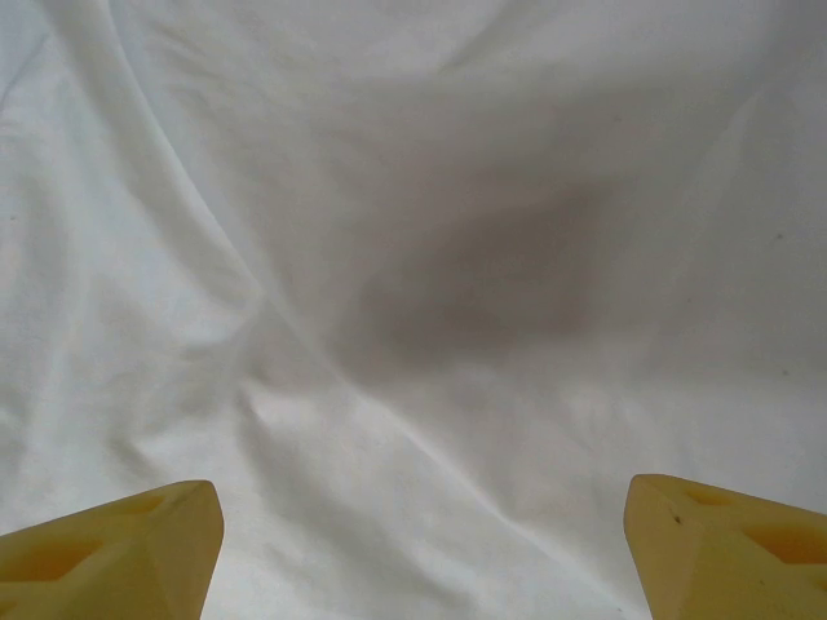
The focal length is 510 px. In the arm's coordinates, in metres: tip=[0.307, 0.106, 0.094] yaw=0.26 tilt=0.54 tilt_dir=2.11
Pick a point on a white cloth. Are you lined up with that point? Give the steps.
White cloth: pixel (415, 271)
Spot straight below the gripper: (460, 431)
Offset right in the image ≈ -0.014 m
Offset up in the image ≈ 0.056 m
Image right, in the arm's axes = (cos(yaw), sin(yaw)) = (cos(0.26), sin(0.26)) = (0.966, 0.257)
Image up, in the arm's axes = (-sin(yaw), cos(yaw)) = (-0.257, 0.966)
Move = offset right × image right + offset up × image up = -0.014 × (0.966, 0.257) + 0.056 × (-0.257, 0.966) = (-0.028, 0.050) m
New position = tip + move = (0.307, 0.106) + (-0.028, 0.050) = (0.279, 0.156) m
Length of the move = √((-0.028)² + 0.050²) = 0.057 m
Lined up (within 0.02 m)? 0.057 ≥ 0.02, so no
